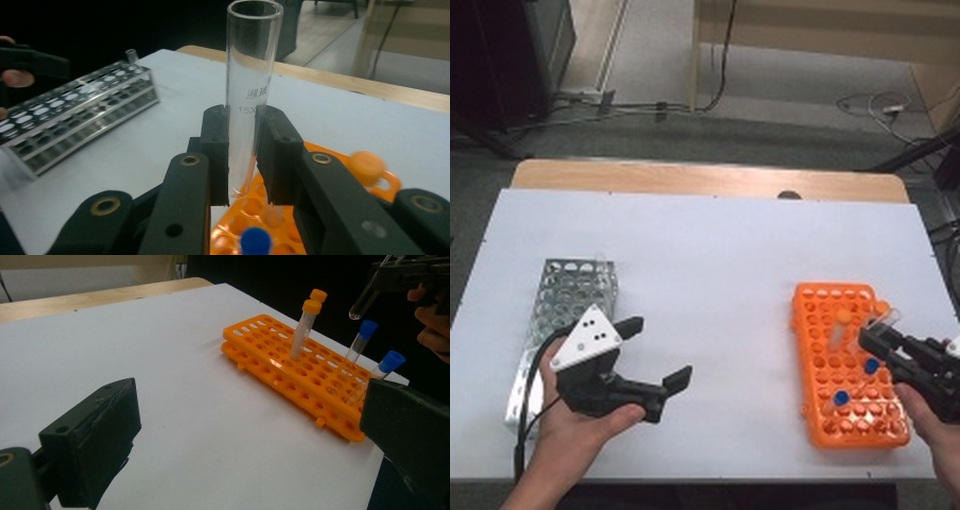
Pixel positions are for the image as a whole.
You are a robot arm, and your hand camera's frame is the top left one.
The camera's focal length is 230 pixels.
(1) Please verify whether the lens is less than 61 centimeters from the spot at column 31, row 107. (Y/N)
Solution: Y
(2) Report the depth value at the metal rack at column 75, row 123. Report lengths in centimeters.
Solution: The camera is 36.5 centimeters from the metal rack at column 75, row 123.
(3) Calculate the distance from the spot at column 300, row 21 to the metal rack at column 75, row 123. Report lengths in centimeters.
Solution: Roughly 328.0 centimeters in a straight line.
